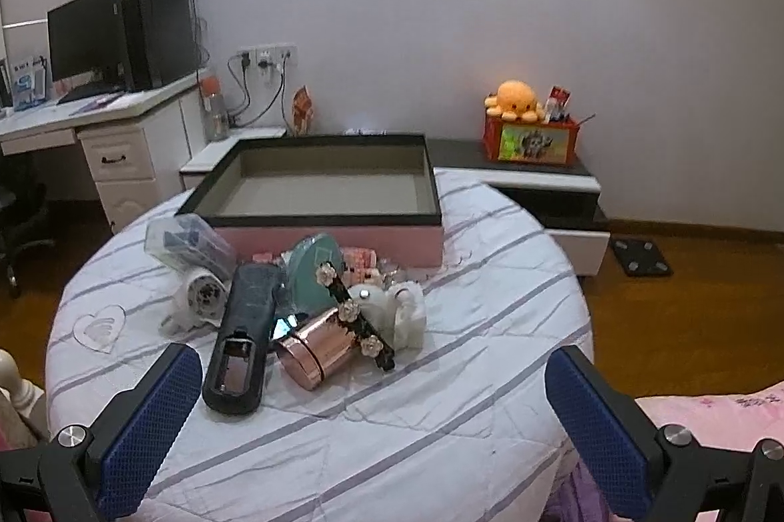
How far away does the black remote sit from the point where this was shot? -> 29.4 centimeters
gripper aperture needed for the rose-gold cylinder? -> 5.5 centimeters
The black remote at x=239, y=358 and the rose-gold cylinder at x=317, y=349: distance? -> 6.5 centimeters
